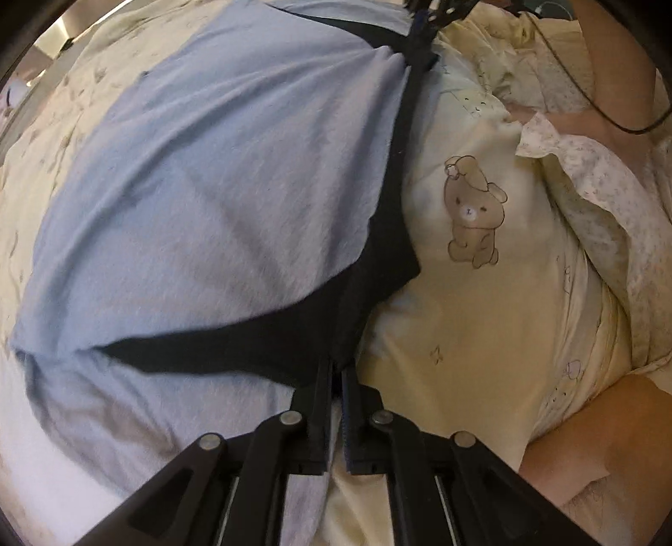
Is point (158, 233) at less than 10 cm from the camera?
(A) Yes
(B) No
B
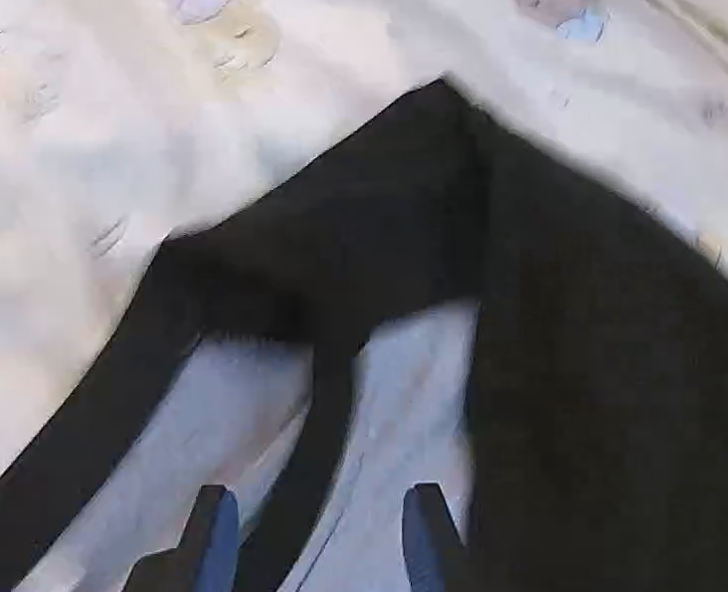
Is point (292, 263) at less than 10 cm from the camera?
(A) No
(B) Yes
A
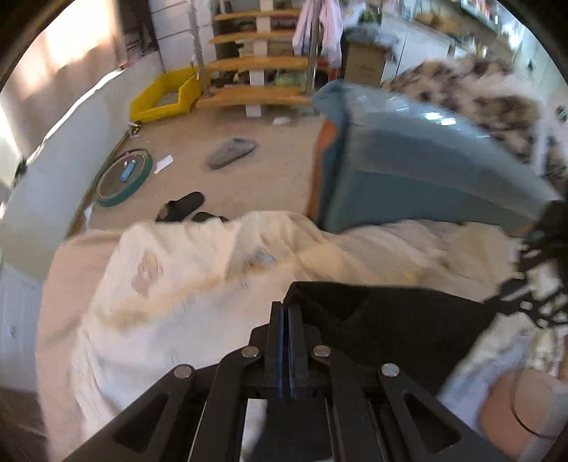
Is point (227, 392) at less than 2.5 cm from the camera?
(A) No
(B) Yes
A
